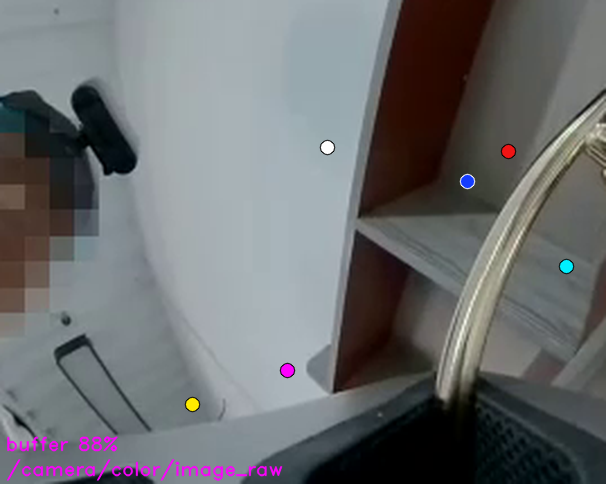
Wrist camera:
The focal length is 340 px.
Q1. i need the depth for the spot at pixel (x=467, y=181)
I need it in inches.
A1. The distance between the camera and the spot at pixel (x=467, y=181) comes out to 13.1 inches.

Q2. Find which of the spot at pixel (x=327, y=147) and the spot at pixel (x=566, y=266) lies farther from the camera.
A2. Of the spot at pixel (x=327, y=147) and the spot at pixel (x=566, y=266), the one farther from the camera is the spot at pixel (x=327, y=147).

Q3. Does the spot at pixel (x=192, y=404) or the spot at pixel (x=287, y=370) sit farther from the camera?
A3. Comparing how far the spot at pixel (x=192, y=404) and the spot at pixel (x=287, y=370) are from the camera, the farther is the spot at pixel (x=192, y=404).

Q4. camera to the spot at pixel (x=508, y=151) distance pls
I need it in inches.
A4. The range from the camera to the spot at pixel (x=508, y=151) is 11.1 inches.

